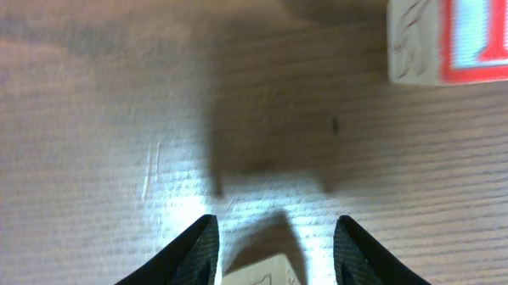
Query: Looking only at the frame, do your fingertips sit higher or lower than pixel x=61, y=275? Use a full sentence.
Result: The fingertips are higher in the frame.
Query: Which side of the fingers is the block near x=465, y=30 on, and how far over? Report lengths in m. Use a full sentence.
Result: Seen from the wrist camera, the block near x=465, y=30 is offset from the fingertips by 0.050m right.
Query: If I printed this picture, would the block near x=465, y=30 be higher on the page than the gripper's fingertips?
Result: Yes.
